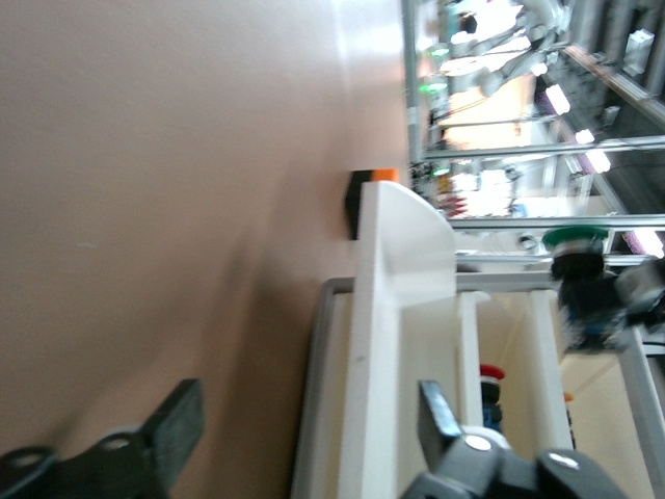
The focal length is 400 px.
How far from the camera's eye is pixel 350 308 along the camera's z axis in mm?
427

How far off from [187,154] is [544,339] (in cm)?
33.2

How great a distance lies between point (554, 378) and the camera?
1.121 feet

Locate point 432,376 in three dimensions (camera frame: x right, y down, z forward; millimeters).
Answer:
(92, 117, 383)

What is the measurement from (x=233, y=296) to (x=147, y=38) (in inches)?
5.88

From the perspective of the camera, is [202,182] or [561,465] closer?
[561,465]

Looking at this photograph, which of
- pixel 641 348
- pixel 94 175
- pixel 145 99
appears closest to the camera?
pixel 94 175

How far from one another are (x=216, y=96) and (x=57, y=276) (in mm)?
144

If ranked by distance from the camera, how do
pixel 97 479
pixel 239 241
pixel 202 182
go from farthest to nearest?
pixel 239 241 → pixel 202 182 → pixel 97 479

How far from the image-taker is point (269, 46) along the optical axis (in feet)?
1.02

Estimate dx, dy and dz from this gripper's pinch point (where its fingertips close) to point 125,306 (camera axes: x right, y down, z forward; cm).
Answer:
(-8.0, -4.0, 0.7)

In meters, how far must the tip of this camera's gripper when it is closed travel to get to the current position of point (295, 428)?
0.22

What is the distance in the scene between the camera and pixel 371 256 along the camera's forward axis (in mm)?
267

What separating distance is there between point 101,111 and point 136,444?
0.13m

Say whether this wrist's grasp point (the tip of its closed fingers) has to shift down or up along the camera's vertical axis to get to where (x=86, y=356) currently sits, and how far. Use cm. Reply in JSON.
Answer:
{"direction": "up", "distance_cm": 2.3}

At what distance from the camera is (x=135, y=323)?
17.7 centimetres

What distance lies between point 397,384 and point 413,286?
0.09 metres

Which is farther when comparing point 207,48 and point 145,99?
point 207,48

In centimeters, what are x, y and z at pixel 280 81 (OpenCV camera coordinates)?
(-4.6, -14.2, 33.1)

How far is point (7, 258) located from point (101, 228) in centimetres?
3.7

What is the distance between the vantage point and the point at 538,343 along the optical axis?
14.37 inches

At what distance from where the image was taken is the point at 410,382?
0.38 metres

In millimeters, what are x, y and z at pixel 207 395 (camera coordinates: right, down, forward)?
(-74, 81, 231)

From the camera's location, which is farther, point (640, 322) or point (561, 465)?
point (640, 322)

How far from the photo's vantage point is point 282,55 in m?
0.34

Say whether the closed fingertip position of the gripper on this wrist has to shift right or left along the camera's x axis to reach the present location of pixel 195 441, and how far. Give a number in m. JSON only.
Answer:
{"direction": "left", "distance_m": 0.041}

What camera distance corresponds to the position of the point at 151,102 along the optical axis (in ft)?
0.61
